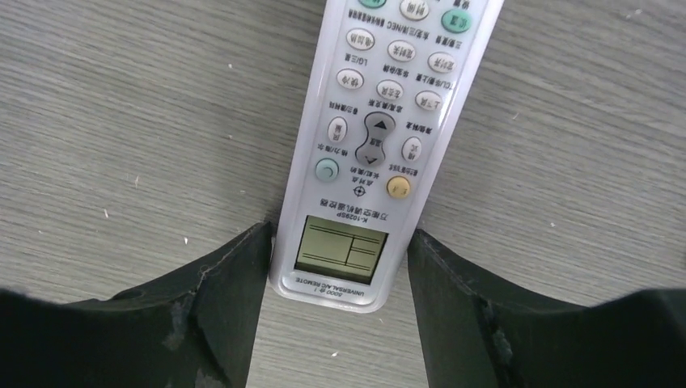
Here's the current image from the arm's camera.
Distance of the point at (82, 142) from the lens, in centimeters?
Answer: 14 cm from the camera.
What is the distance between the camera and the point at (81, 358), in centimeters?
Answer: That's 5 cm.
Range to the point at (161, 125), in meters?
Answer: Around 0.13 m.
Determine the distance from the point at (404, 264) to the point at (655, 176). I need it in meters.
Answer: Around 0.11 m, point to point.
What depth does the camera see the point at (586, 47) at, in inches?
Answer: The camera is 5 in from the point at (586, 47).
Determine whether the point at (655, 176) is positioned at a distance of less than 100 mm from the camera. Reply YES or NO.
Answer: NO
